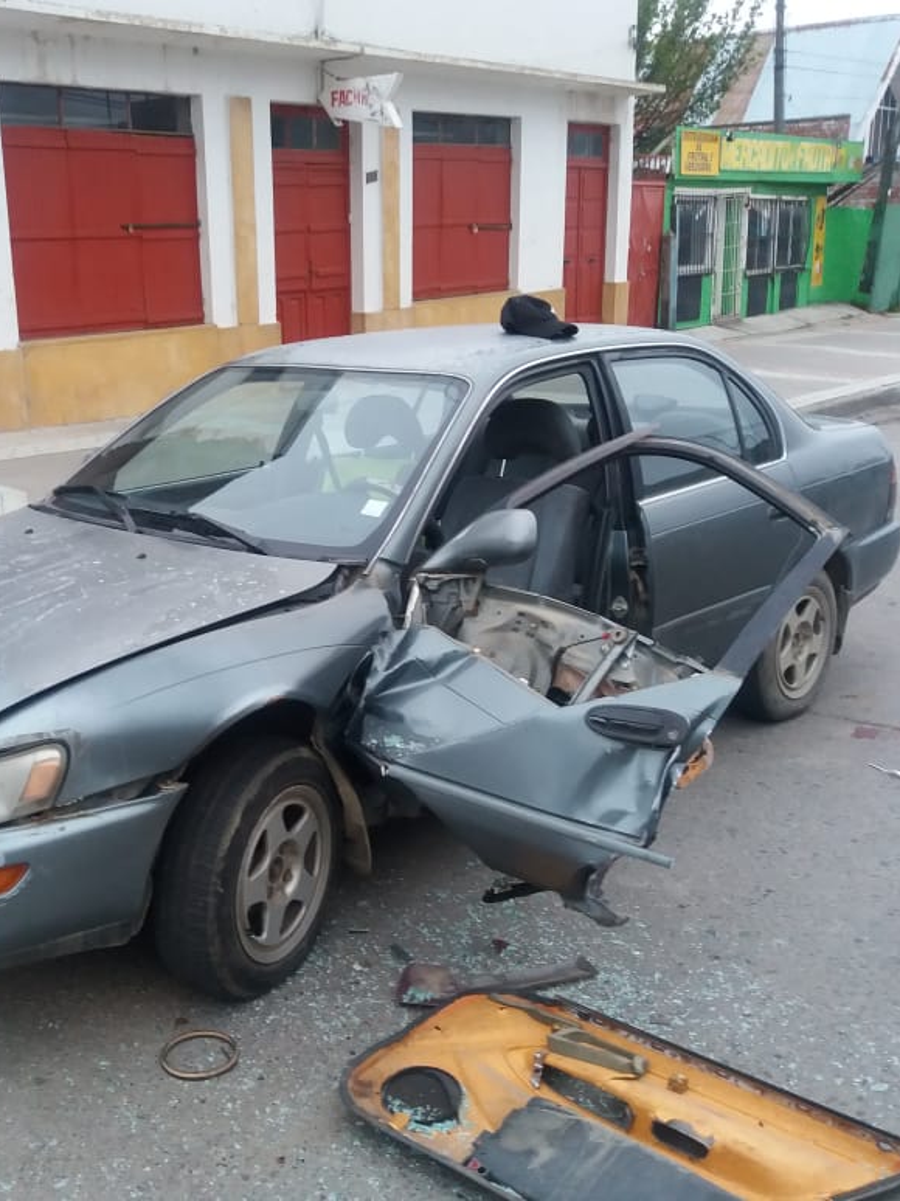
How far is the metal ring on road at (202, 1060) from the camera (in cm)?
299.8
